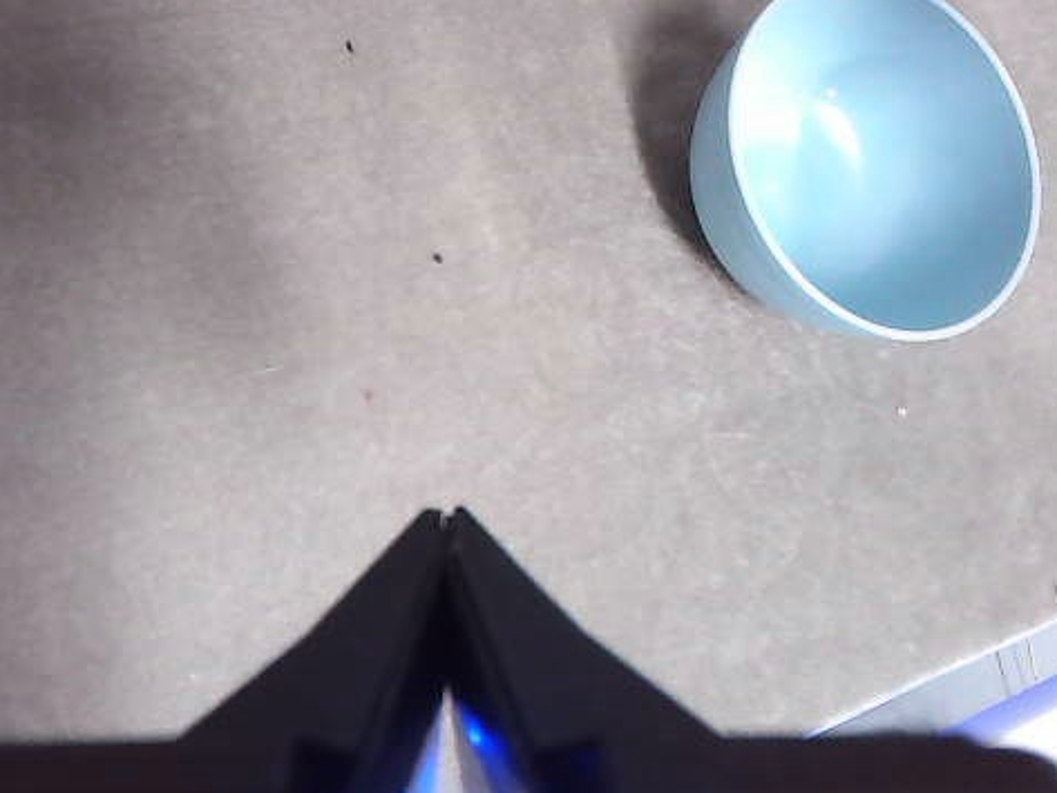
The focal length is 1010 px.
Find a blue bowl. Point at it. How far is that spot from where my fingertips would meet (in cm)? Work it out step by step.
Where the fingertips would meet: pixel (451, 580), depth ~ 12.3 cm
Blue bowl: pixel (861, 144), depth ~ 37.1 cm
Forward = object depth - fingertip depth = 37.1 - 12.3 = 24.8 cm
Right of the fingertips ~ 15.1 cm
Down from the fingertips ~ -10.0 cm
Distance = sqrt(forward**2 + right**2 + down**2) = sqrt(24.8**2 + 15.1**2 + (-10.0)**2) = 30.7 cm
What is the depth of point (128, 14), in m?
0.299
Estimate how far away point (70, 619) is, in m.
0.268
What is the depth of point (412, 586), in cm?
10.6
